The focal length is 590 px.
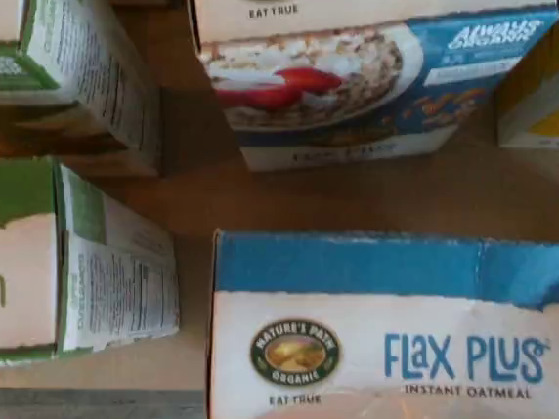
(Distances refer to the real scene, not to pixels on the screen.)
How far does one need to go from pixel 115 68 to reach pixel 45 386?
21.4cm

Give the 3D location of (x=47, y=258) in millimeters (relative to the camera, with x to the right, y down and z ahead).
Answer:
(-74, 16, 190)

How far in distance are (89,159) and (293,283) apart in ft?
0.642

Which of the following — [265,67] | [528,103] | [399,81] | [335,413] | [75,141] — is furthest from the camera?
[528,103]

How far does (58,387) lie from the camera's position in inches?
15.03

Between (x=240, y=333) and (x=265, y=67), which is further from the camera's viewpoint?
(x=265, y=67)

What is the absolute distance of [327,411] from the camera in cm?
18.4

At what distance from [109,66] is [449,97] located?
160 millimetres

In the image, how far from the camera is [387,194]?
394 millimetres

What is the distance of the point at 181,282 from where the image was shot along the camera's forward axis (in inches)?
15.25

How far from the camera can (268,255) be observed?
0.191m

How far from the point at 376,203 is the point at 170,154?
14.3 centimetres

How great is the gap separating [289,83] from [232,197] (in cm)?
17.1

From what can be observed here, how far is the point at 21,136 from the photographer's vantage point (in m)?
0.292

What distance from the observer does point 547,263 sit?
0.620 ft

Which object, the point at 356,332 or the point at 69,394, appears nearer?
the point at 356,332

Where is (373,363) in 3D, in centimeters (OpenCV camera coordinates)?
(3.0, 5.0, 18.9)

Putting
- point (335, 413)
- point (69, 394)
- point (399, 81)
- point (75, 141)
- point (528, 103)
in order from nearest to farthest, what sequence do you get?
point (335, 413) → point (399, 81) → point (75, 141) → point (528, 103) → point (69, 394)

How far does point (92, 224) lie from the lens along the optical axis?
221 millimetres

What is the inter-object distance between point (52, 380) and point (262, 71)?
0.878ft

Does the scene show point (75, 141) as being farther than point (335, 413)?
Yes

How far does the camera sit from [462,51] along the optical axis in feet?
0.732

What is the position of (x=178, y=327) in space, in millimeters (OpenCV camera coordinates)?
(-65, 76, 379)
